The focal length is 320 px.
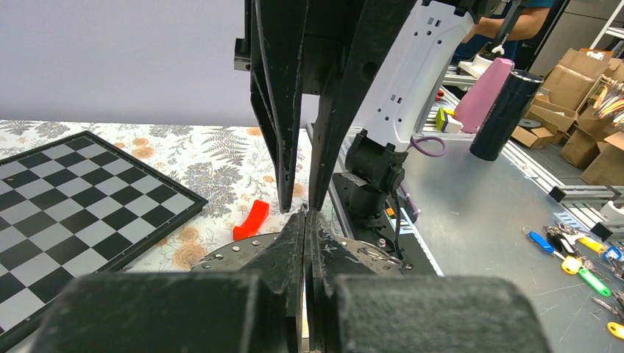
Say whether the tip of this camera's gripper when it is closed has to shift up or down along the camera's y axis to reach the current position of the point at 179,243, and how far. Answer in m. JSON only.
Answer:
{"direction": "down", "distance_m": 0.074}

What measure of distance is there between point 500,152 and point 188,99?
0.758m

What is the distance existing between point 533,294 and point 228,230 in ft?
1.568

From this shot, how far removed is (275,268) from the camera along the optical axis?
0.080 m

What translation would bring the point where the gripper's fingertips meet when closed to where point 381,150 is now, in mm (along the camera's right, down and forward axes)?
(101, -61, 309)

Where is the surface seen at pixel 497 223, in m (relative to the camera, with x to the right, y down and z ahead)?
(0.351, 0.084, 0.598)

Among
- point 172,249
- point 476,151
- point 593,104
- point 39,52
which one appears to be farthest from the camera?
point 593,104

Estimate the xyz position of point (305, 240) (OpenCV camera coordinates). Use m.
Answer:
(-0.003, 0.020, 0.105)

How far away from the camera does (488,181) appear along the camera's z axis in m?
0.712

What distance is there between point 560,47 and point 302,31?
4.924 m

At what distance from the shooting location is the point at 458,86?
4.067 feet

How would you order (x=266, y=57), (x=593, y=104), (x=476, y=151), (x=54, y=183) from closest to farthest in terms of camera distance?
(x=266, y=57)
(x=54, y=183)
(x=476, y=151)
(x=593, y=104)

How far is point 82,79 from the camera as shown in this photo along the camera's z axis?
637 millimetres

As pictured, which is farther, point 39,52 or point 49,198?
point 39,52

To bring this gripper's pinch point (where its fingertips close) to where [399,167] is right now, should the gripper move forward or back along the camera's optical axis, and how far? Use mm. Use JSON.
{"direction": "forward", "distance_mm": 315}

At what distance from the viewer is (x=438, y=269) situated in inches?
19.27

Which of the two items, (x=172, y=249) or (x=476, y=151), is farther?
(x=476, y=151)

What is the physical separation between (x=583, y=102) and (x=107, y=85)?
3.874 m

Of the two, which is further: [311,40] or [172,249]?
[172,249]

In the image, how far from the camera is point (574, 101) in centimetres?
302.3

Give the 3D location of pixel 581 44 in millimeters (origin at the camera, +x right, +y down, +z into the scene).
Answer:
(3101, -1566, 3621)

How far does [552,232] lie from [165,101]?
835mm

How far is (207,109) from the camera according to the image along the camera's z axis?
73.1cm

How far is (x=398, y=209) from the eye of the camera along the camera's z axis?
0.517 meters

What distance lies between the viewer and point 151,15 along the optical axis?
594 mm

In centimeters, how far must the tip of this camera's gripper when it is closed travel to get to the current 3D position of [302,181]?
46.5

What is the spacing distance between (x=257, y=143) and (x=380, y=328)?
686mm
